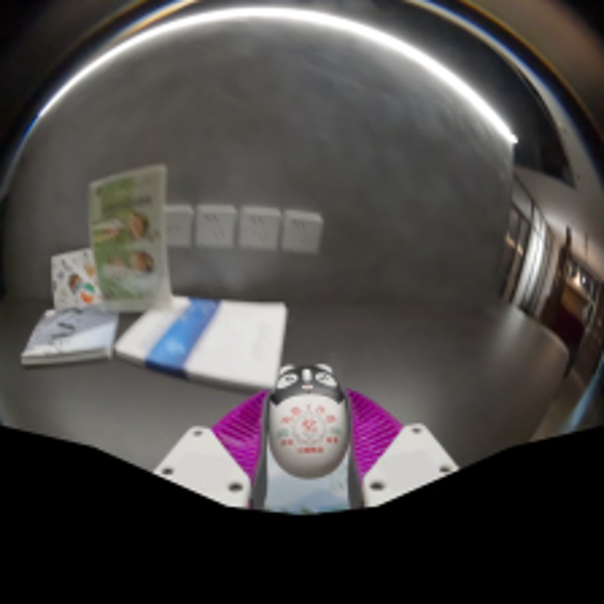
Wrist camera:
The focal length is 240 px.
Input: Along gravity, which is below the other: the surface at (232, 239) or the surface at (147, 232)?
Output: The surface at (232, 239)
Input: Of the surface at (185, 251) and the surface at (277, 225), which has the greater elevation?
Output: The surface at (277, 225)
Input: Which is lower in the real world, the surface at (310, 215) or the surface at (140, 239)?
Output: The surface at (140, 239)
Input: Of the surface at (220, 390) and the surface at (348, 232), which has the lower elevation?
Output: The surface at (220, 390)
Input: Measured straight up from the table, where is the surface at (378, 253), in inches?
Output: 6.3 inches
